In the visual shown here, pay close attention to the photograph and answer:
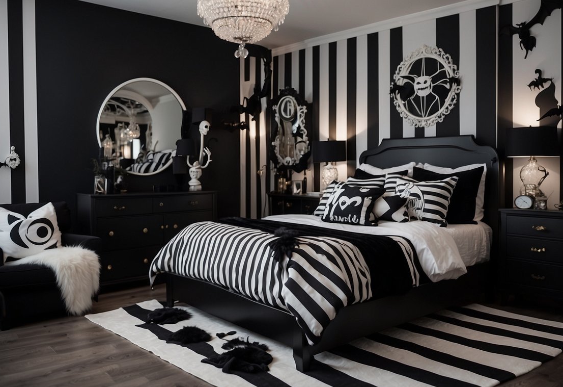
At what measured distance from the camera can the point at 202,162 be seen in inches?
221

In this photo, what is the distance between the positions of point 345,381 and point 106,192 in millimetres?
2931

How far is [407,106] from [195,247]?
2678 mm

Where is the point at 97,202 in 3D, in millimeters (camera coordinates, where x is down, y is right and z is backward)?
(77, -1638, -4348)

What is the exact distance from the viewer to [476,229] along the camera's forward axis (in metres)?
3.99

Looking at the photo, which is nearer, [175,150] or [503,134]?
[503,134]

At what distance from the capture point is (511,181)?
4324 millimetres

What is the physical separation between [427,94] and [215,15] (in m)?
2.43

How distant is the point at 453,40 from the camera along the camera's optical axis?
4.65m

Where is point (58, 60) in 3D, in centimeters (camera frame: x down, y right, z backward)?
(-123, -208, -453)

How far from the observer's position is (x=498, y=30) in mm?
4380

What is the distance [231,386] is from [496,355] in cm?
158

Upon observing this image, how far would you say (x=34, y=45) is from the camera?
14.4ft

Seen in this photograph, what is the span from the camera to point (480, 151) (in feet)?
14.3

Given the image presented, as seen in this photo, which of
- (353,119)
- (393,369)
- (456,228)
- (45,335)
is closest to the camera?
(393,369)

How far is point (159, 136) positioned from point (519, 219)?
3522 millimetres

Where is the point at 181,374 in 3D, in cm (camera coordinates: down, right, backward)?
(98, -54, -266)

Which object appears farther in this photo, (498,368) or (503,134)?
(503,134)

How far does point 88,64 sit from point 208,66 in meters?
1.41

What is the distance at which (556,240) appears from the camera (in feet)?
12.2

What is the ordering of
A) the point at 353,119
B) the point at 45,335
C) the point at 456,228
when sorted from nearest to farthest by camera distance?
the point at 45,335 → the point at 456,228 → the point at 353,119

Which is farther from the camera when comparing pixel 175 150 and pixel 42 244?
pixel 175 150

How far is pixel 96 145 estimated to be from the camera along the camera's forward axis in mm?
4789
